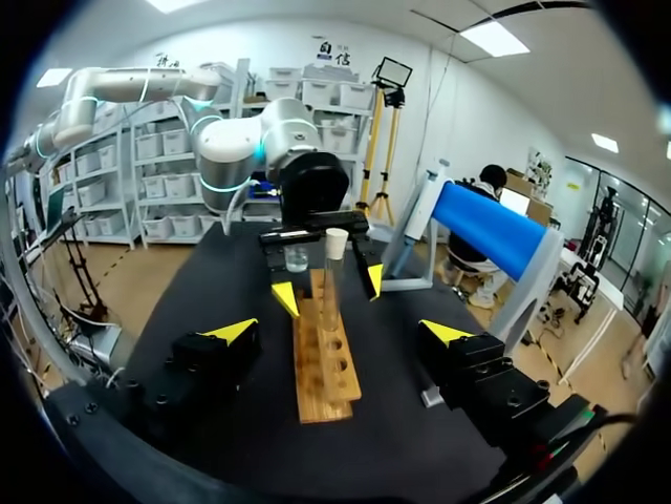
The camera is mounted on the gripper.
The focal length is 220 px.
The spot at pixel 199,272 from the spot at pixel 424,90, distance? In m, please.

approx. 2.840 meters

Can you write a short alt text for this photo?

A wide-angle view of robot grippers over a black table with a stoppered glass tube and a wooden rack in a workshop or lab.

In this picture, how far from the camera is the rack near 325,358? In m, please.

approx. 0.227 meters

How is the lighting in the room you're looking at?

The room is brightly lit by white ceiling panels, while the corners of the fisheye image are dark.

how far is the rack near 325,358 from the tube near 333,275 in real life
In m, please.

approx. 0.097 meters

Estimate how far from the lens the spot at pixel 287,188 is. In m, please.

approx. 0.220 meters

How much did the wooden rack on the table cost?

I can't tell from a photo.

